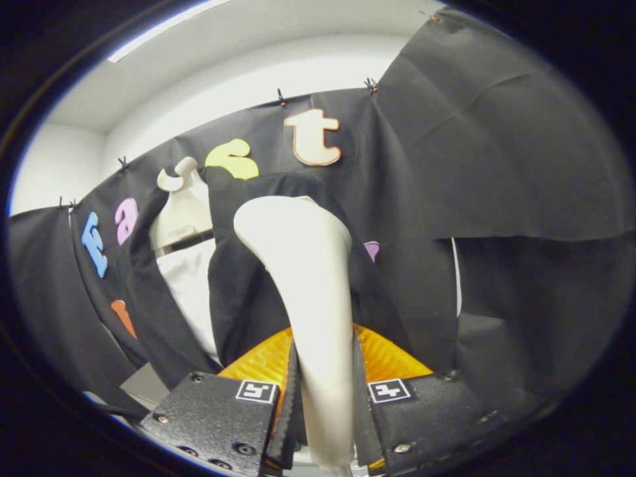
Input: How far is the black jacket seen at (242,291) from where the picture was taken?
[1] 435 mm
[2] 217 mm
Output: [2] 217 mm
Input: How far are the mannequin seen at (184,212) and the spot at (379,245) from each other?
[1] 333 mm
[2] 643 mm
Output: [2] 643 mm
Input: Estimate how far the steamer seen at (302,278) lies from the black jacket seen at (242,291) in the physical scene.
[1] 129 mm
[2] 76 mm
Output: [1] 129 mm
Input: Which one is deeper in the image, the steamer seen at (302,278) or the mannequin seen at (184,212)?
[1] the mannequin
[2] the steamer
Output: [1] the mannequin
